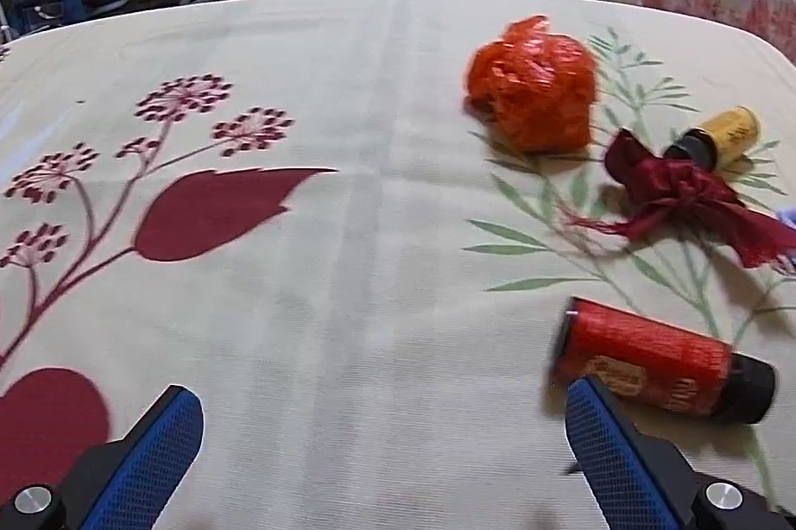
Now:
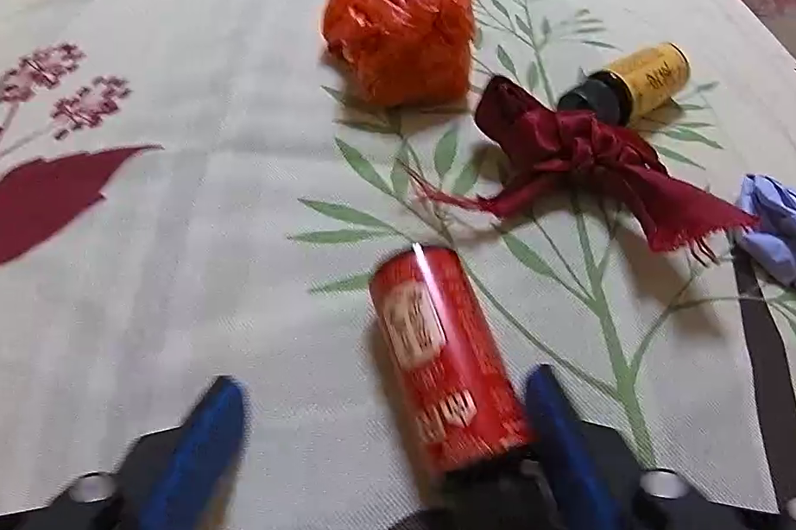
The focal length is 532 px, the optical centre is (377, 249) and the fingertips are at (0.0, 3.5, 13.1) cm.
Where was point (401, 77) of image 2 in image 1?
[545, 127]
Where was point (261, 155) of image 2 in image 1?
[429, 183]
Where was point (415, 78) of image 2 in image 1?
[555, 129]
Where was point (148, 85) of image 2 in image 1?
[307, 118]
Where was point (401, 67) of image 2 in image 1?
[545, 119]
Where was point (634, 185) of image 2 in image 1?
[727, 217]
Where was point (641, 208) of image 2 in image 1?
[733, 234]
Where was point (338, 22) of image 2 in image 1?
[482, 78]
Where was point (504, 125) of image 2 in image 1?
[627, 169]
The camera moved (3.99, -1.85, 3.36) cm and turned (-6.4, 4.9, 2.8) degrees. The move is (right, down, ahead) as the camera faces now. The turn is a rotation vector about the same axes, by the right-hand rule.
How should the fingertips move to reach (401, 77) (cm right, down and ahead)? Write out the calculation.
In image 1: (545, 127)
Lens distortion: too large to triangulate
Depth by eye ~ 17.2 cm
Right of the camera ~ 0.8 cm
Down from the camera ~ -5.8 cm
From the fingertips = (right, down, depth) - fingertips = (0.8, -5.8, 17.2) - (0.0, 3.5, 13.1) = (0.8, -9.3, 4.1) cm
Between the fingers? no
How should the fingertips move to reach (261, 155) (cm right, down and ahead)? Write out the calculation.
In image 1: (429, 183)
Lens distortion: small
Without the rotation = (429, 183) rotated by (6.4, -4.9, -2.8) degrees = (379, 121)
Shift in x = 379 - 261 = 118 px
Pixels from centre = 379 - 377 = 2 px
Depth = (focal length * move right - pixels from centre * move ahead) / shift = (532 * 3.99 - 2 * 3.36) / 118 = (2122.68 - 6.72) / 118 = 2115.96 / 118 = 17.9 cm
Right of the camera = (x - centre x) * depth / focal length = (261 - 377) * 17.9 / 532 = -3.9 cm
Down from the camera = (y - centre y) * depth / focal length = (155 - 249) * 17.9 / 532 = -3.2 cm
From the fingertips = (right, down, depth) - fingertips = (-3.9, -3.2, 17.9) - (0.0, 3.5, 13.1) = (-3.9, -6.7, 4.8) cm
Between the fingers? no
